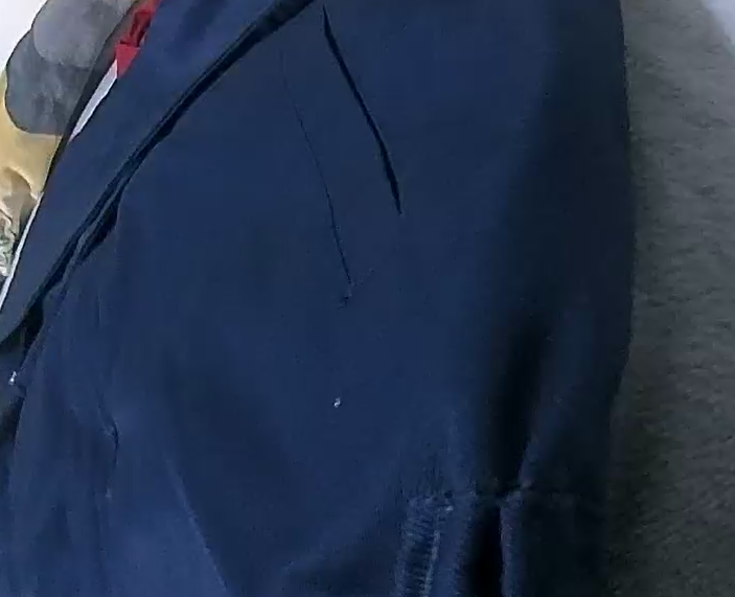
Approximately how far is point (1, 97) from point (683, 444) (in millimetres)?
888

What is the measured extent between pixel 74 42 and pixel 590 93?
0.723 meters

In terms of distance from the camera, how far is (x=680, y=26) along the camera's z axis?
0.389ft

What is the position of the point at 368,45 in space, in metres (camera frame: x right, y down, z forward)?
(-0.002, -0.074, 0.178)

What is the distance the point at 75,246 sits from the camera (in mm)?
360

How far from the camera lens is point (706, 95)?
109 mm

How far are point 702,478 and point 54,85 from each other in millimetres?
803

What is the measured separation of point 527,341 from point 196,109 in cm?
23.1

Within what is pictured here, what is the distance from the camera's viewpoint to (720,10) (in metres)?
0.111

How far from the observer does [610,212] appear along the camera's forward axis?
0.312ft

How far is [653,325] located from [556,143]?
0.036 metres

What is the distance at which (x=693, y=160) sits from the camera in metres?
0.108

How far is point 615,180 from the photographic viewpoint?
9.8 centimetres

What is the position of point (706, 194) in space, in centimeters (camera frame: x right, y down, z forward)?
(5.9, -2.1, 10.4)

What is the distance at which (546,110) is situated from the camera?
0.103 metres

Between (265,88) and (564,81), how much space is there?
14.4 cm

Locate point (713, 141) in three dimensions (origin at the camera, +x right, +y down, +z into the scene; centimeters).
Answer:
(6.2, -3.2, 10.5)

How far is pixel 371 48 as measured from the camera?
175 millimetres
